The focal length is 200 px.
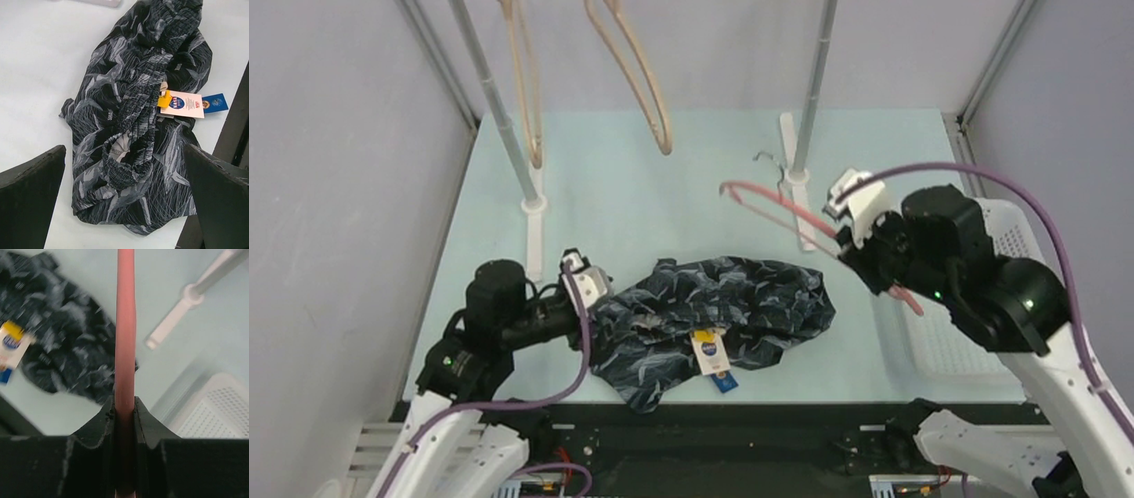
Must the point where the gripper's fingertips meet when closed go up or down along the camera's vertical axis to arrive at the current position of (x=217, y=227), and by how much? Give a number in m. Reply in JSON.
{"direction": "down", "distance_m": 0.031}

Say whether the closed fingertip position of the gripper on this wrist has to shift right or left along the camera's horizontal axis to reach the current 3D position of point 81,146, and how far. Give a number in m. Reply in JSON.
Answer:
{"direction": "left", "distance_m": 0.072}

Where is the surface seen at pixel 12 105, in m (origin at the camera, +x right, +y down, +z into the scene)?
(-0.236, -0.040, 0.427)

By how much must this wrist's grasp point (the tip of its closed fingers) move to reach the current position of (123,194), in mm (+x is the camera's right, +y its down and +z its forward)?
(-2, 81, 140)

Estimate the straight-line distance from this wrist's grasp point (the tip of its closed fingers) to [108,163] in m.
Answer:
0.131

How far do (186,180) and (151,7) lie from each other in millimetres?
309

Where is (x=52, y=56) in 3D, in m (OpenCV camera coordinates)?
(-0.160, -0.151, 0.452)

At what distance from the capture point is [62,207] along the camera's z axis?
34.3cm

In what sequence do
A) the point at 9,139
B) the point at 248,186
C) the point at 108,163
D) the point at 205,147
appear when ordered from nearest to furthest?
1. the point at 248,186
2. the point at 108,163
3. the point at 205,147
4. the point at 9,139

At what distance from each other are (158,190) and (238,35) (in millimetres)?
340

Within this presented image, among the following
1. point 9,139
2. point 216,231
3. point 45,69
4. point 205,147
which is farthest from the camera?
point 45,69

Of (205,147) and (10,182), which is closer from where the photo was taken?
(10,182)

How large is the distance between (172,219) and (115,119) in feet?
0.567

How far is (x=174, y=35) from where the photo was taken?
34.9 centimetres

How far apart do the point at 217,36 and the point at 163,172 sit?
29.9 cm

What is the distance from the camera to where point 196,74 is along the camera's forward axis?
1.133 feet

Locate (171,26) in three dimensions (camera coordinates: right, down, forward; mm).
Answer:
(82, -171, 352)

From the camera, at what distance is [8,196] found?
0.257 feet

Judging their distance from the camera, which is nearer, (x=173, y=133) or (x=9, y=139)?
(x=173, y=133)

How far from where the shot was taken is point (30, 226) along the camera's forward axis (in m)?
0.095

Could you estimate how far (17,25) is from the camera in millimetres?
503

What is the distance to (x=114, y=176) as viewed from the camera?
0.893ft

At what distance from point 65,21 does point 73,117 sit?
27.2cm

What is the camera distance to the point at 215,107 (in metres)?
0.336

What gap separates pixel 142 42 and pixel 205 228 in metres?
0.318

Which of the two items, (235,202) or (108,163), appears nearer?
(235,202)

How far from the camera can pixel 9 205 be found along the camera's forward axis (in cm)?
7.9
